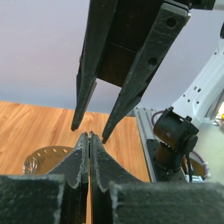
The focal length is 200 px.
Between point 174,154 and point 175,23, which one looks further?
point 174,154

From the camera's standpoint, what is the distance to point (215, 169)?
1.826ft

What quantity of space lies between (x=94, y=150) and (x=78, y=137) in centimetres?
48.5

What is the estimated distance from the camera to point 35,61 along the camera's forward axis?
2.305 ft

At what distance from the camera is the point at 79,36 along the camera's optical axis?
26.46 inches

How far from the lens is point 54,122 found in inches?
24.78

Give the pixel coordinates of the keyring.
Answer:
(46, 154)

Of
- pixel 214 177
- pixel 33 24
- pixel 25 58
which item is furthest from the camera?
pixel 25 58

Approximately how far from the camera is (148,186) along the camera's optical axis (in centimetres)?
3.4

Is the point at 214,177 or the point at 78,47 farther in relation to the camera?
the point at 78,47

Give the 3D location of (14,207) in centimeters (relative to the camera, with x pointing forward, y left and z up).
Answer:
(2.9, 1.5, -1.5)

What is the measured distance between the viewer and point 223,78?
42.7 centimetres

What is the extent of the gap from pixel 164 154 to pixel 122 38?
37.4 cm

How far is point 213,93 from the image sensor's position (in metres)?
0.437

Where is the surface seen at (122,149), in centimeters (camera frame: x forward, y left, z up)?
(56.8, -2.6, -10.5)

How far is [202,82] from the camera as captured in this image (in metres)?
0.443

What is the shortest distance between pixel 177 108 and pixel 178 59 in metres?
0.332

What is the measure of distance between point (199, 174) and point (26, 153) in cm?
44.0
